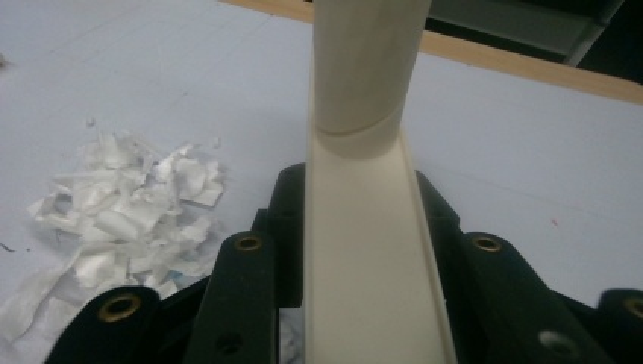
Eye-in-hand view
Prompt: depth from camera for pixel (x=91, y=193)
Answer in centimeters. Digits only.
Response: 17.4

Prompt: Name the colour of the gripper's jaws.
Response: The gripper's jaws are black.

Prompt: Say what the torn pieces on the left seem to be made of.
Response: Thin paper or tissue

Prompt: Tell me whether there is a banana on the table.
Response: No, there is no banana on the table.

Prompt: Depth of the spot at (x=364, y=251) from the viewer (centimeters)? Digits only.
Response: 7.5

Prompt: As seen in the photo, which lies farther from the camera: pixel (x=581, y=166) or the scraps at (x=129, y=205)?
Response: pixel (x=581, y=166)

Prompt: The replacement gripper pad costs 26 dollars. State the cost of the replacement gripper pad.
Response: 26 dollars

